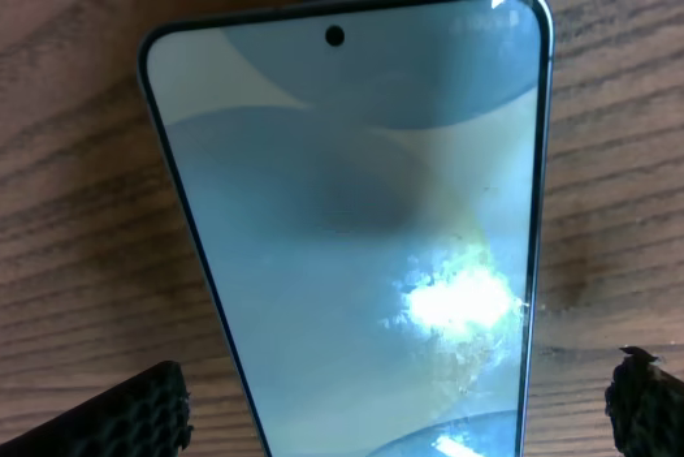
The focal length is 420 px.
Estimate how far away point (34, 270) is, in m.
0.11
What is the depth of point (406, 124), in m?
0.08
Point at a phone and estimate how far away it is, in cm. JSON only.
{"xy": [350, 115], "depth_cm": 8.0}
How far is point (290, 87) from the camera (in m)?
0.08
